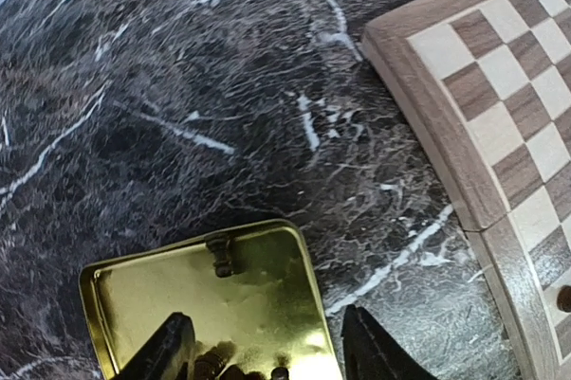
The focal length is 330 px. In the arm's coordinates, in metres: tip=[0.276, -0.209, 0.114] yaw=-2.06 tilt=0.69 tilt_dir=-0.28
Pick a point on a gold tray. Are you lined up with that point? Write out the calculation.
Gold tray: at (264, 309)
Spot straight below the gripper: (296, 280)
Gap right in the picture ~ -0.021 m
Gap up in the picture ~ -0.019 m
Picture right, in the arm's axes = (cos(yaw), sin(yaw)) = (cos(-2.06), sin(-2.06)) = (-0.470, -0.883)
Picture up, in the arm's axes = (-sin(yaw), cos(yaw)) = (0.883, -0.470)
Move = gap right * picture right + gap up * picture up = -0.021 * (-0.470, -0.883) + (-0.019) * (0.883, -0.470) = (-0.007, 0.027) m
Target = tip + move = (0.276, -0.209) + (-0.007, 0.027) = (0.269, -0.182) m
Length of the move = sqrt((-0.007)**2 + 0.027**2) = 0.028 m
Lined up (within 0.02 m)? 0.028 >= 0.02, so no
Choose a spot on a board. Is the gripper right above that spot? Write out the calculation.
Board: at (472, 58)
Spot straight below the gripper: (296, 280)
Gap right in the picture ~ 0.121 m
Gap up in the picture ~ 0.127 m
Picture right, in the arm's axes = (cos(yaw), sin(yaw)) = (cos(-2.06), sin(-2.06)) = (-0.470, -0.883)
Picture up, in the arm's axes = (-sin(yaw), cos(yaw)) = (0.883, -0.470)
Move = gap right * picture right + gap up * picture up = 0.121 * (-0.470, -0.883) + 0.127 * (0.883, -0.470) = (0.055, -0.167) m
Target = tip + move = (0.276, -0.209) + (0.055, -0.167) = (0.331, -0.376) m
Length of the move = sqrt(0.055**2 + (-0.167)**2) = 0.176 m
Lined up (within 0.02 m)? 0.176 >= 0.02, so no
